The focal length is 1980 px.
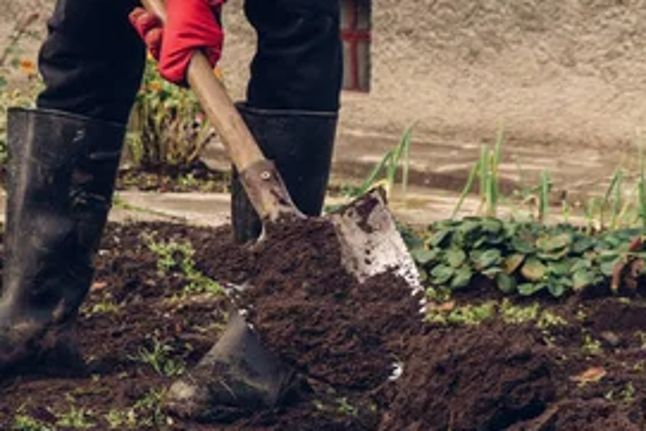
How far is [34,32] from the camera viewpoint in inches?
346

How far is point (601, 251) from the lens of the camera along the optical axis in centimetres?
424

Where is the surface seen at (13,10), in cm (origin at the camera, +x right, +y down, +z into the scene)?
(-142, -94, 906)

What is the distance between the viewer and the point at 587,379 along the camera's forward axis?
11.2ft

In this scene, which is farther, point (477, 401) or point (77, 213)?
point (77, 213)

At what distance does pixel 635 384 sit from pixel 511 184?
287 centimetres

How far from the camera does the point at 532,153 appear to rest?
6.86m

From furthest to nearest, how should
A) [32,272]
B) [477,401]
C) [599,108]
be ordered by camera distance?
[599,108], [32,272], [477,401]

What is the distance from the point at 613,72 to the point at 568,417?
3.99m

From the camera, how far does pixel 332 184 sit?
20.8ft

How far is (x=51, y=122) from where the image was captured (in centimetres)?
351

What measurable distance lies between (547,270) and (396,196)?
5.66ft

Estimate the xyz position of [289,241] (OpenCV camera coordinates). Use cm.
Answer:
(-5, 4, 301)

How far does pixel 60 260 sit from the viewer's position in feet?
11.6

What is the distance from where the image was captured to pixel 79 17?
3459 mm

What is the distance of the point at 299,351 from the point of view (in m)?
2.97

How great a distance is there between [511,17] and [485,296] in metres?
2.92

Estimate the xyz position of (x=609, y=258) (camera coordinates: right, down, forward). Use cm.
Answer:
(61, 9, 420)

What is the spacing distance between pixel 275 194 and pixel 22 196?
0.61 meters

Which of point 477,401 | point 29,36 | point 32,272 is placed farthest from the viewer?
point 29,36

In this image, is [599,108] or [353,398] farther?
[599,108]

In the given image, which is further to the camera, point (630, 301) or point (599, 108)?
point (599, 108)

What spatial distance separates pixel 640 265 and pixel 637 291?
0.18 feet
